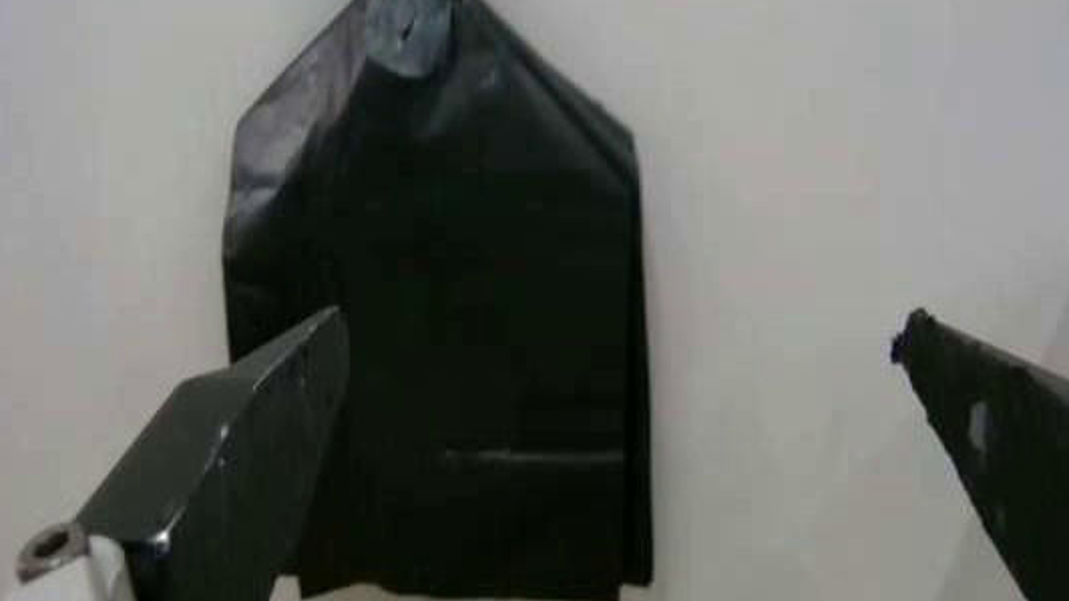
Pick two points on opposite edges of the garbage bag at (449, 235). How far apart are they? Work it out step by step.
Actual size ≈ 31.1 cm
Edges: (224, 246), (640, 226)
Apparent size = √((640 − 224)² + (246 − 226)²) = 416 px
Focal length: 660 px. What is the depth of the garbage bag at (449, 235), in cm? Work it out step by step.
Depth = focal length × actual size / apparent size = 660 × 31.1 / 416 = 49.3 cm
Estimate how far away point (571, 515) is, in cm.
52.0
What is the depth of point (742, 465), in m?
0.54
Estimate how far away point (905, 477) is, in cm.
52.9
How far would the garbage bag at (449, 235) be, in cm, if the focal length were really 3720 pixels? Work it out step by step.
Depth = focal length × actual size / apparent size = 3720 × 31.1 / 416 = 278.1 cm
